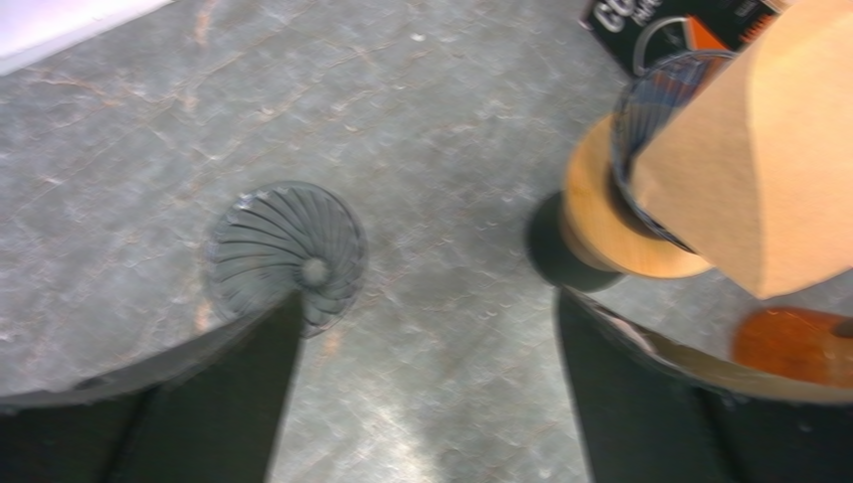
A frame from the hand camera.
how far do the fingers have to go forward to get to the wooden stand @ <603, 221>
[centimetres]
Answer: about 7.6 cm
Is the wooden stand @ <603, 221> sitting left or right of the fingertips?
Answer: right
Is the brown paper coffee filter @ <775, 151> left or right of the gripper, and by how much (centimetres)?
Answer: 10.4 cm to the right
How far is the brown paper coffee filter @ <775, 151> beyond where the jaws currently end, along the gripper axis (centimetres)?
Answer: about 2.2 cm
